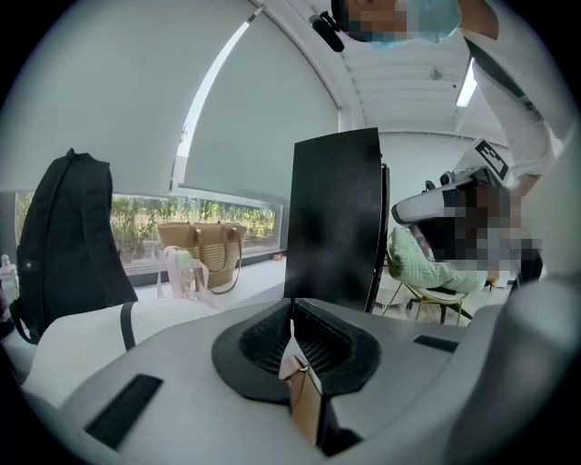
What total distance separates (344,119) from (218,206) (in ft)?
7.485

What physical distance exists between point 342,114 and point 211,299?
272.8cm

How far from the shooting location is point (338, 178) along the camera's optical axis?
455 mm

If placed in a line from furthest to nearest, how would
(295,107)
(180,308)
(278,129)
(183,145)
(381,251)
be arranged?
(295,107) → (278,129) → (381,251) → (183,145) → (180,308)

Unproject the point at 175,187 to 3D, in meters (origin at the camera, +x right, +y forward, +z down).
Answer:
(-0.459, 0.429, -0.176)

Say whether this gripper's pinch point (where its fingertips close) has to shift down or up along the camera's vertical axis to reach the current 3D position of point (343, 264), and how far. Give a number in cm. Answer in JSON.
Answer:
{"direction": "down", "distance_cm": 6.0}

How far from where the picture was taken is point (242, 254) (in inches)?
33.00

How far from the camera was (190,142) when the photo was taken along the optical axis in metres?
0.403

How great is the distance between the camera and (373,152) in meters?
0.380

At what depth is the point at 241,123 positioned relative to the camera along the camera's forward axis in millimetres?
565

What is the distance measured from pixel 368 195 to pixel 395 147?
10.381ft

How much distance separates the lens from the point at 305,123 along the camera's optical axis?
3.372ft

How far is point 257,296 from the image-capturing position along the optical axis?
512mm

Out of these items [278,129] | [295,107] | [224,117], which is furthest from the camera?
[295,107]

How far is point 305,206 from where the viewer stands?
1.744 ft

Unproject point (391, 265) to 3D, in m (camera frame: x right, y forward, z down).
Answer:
(0.482, 0.568, 0.163)

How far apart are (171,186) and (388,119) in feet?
12.382

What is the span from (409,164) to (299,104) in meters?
2.673

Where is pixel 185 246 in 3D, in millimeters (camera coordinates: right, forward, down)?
(-363, 396, 50)

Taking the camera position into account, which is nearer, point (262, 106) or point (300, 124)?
point (262, 106)

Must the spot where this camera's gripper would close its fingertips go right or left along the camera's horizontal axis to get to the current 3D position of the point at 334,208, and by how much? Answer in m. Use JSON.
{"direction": "right", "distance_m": 0.141}

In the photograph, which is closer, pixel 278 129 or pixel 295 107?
pixel 278 129

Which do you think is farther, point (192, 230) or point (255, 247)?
point (255, 247)

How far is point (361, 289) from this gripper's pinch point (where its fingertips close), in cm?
40.7

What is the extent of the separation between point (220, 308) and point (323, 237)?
1.419ft

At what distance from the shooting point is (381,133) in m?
2.315

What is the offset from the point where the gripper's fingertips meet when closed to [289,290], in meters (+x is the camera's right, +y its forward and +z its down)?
(-0.022, 0.473, 0.207)
